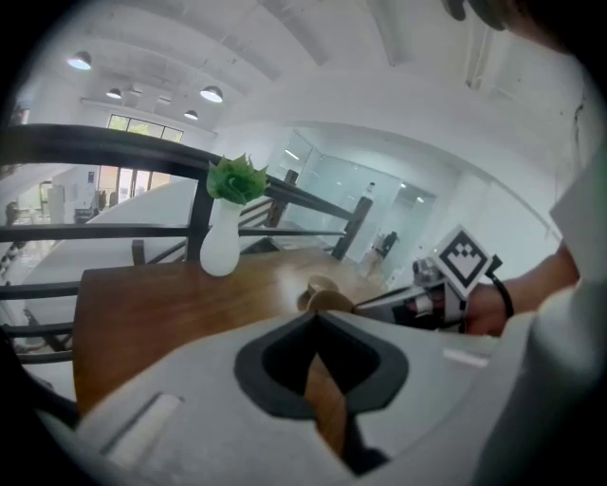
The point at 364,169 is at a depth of 3.6 m.
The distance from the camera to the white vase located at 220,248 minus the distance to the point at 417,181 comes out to -2.5 m.
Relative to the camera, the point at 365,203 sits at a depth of 1.7 m.
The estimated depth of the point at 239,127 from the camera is 3.6 m.
